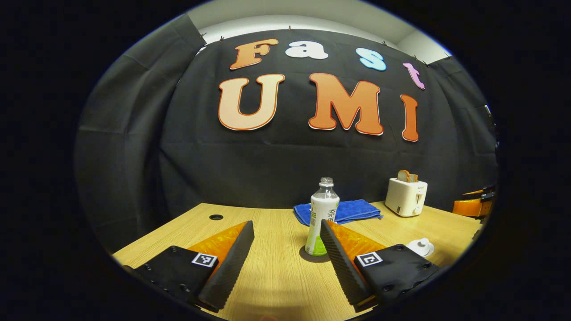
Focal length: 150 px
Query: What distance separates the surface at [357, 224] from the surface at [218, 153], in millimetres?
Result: Roughly 662 millimetres.
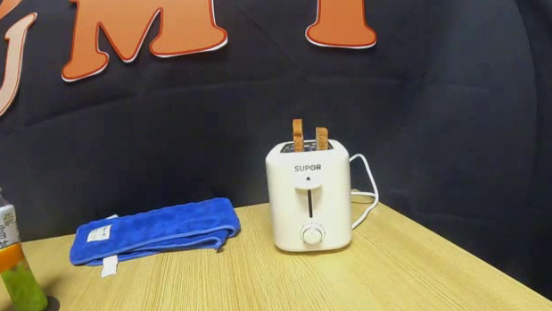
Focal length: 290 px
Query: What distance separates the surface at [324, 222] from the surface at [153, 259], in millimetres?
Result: Roughly 309 millimetres.
